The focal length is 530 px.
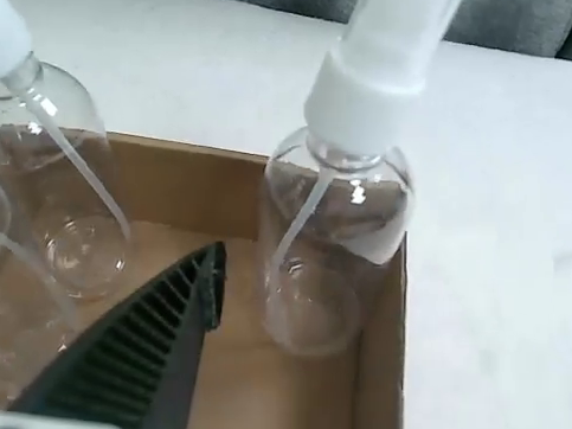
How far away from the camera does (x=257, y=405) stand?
0.662 ft

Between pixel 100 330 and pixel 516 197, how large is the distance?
0.25 metres

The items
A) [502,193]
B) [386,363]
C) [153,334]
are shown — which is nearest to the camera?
[153,334]

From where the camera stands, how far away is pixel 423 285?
241 mm

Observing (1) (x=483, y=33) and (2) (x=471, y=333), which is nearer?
(2) (x=471, y=333)

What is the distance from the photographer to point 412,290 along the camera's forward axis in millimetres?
238

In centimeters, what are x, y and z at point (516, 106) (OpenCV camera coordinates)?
(14.1, -6.6, 33.4)

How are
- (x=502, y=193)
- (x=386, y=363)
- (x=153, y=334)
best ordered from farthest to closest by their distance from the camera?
(x=502, y=193) → (x=386, y=363) → (x=153, y=334)

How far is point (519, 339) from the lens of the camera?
0.763ft

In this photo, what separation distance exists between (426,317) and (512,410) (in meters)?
0.05

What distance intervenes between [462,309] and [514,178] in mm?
97

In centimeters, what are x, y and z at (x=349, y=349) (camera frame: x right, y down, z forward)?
(2.6, 5.4, 21.7)

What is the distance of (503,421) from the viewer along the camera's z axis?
209mm

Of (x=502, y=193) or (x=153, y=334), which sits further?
(x=502, y=193)

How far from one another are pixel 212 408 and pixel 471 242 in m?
0.14

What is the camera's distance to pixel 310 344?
0.675ft

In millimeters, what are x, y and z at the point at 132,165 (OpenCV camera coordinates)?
(-60, -19, 206)

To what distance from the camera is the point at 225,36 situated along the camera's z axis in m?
0.35

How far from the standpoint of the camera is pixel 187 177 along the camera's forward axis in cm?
20.9

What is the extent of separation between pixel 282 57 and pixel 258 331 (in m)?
0.19

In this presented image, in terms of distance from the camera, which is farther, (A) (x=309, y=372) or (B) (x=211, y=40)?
(B) (x=211, y=40)

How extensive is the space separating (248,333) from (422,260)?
8.8cm

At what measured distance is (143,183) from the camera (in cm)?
21.5
